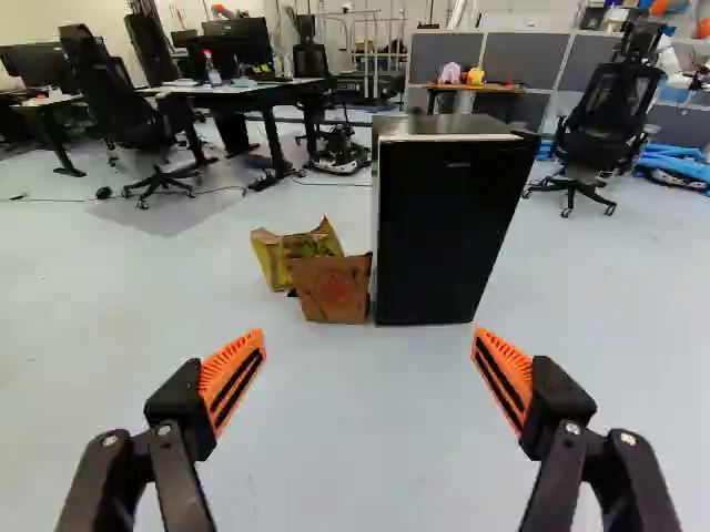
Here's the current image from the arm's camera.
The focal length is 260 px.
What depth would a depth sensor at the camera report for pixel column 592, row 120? 1.8 m.
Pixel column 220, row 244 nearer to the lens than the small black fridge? No.
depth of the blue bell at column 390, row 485 Not in the image.
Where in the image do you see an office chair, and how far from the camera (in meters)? column 604, row 129, 1.8 m
